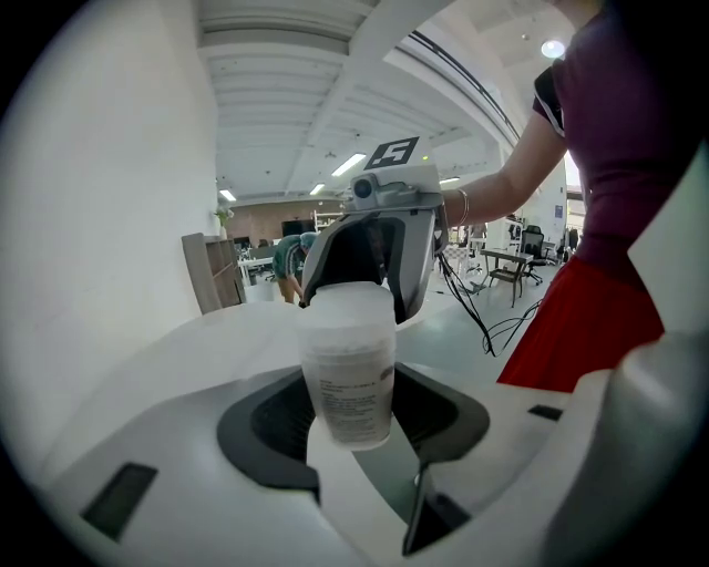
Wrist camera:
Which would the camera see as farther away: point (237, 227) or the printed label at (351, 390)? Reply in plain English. Looking at point (237, 227) and the printed label at (351, 390), the one further back is point (237, 227).
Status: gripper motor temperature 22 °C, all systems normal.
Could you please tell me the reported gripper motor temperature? 22 °C
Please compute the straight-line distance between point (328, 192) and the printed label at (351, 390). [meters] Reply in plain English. The segment joining point (328, 192) and the printed label at (351, 390) has a length of 5.49 meters.
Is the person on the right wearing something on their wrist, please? Yes, there is a bracelet or band on their wrist.
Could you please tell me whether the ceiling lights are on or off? The ceiling lights are on.
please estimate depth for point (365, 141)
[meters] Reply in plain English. Measured from the camera, point (365, 141) is 2.53 meters away.
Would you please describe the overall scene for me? This is a fisheye view of a bright, white-walled indoor workspace with desks and chairs in the background. In the foreground, a translucent white cup is between dark gripper jaws, with another gripper-like device just behind it. A person in a purple top and red bottoms stands on the right, and another person is bending over farther back.
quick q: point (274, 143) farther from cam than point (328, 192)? No
